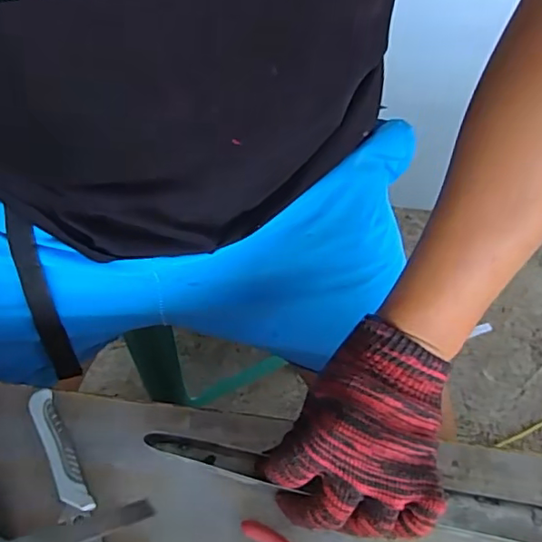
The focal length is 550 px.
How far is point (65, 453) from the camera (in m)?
0.40
